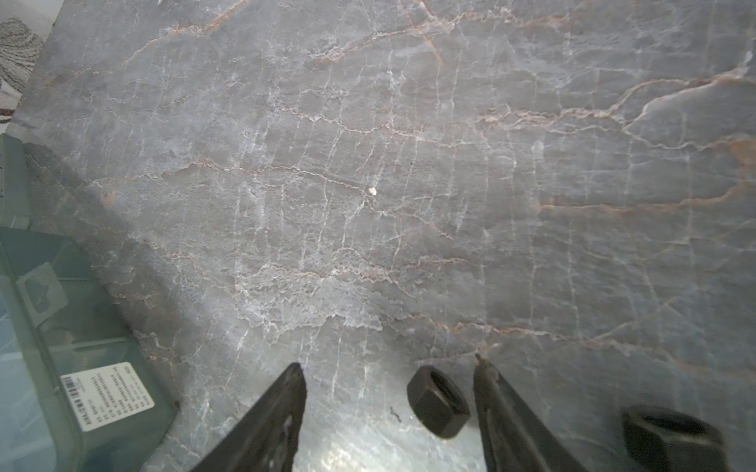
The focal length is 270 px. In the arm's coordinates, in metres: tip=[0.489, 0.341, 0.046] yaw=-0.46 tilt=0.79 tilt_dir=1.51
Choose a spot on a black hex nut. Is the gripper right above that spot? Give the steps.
Black hex nut: at (437, 402)
Where the gripper would land: (407, 362)
Gap right in the picture ≈ 0.017 m
Gap up in the picture ≈ -0.009 m
Picture right, in the arm's axes = (cos(yaw), sin(yaw)) = (cos(-0.46), sin(-0.46)) = (0.896, -0.444)
Picture up, in the arm's axes = (-sin(yaw), cos(yaw)) = (0.444, 0.896)
Move = gap right × picture right + gap up × picture up = 0.017 × (0.896, -0.444) + (-0.009) × (0.444, 0.896) = (0.011, -0.016) m
Target = tip + move = (0.489, 0.341) + (0.011, -0.016) = (0.500, 0.325) m
Length of the move = √(0.011² + (-0.016)²) = 0.019 m
Lined up (within 0.02 m)? 0.019 < 0.02, so yes
